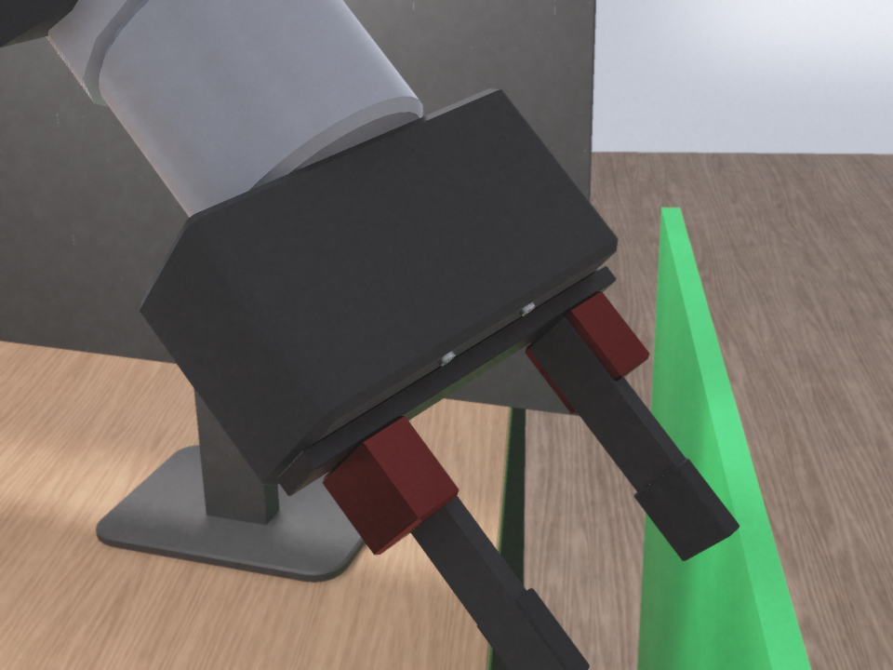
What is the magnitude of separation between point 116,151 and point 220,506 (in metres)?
0.298

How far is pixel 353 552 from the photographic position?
1.013 metres

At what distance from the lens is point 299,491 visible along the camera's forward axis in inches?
43.32

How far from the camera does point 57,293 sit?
106.3cm

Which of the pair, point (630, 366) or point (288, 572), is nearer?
point (630, 366)

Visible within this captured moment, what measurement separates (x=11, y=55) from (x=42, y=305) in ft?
0.680

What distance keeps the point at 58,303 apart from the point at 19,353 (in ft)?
1.242

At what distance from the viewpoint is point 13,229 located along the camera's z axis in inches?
41.45

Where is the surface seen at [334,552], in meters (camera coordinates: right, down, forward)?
(-0.088, 0.170, 1.011)

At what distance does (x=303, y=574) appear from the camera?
98.7cm

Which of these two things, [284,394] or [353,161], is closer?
[284,394]

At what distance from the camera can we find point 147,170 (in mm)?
992

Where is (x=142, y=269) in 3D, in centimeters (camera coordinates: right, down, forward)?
(-24.2, -5.2, 102.7)

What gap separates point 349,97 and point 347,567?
705mm

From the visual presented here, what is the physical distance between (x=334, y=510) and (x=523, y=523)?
538 mm

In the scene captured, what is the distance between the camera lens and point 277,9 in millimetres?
347

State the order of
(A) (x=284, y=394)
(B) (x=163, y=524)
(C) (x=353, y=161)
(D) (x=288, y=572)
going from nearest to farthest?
(A) (x=284, y=394), (C) (x=353, y=161), (D) (x=288, y=572), (B) (x=163, y=524)

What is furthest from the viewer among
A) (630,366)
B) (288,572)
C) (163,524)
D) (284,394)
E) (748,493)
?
(163,524)

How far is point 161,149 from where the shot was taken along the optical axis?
0.356 m

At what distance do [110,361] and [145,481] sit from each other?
302 millimetres

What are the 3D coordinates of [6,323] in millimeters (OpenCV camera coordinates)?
(-372, -10, 1092)

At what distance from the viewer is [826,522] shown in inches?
94.26
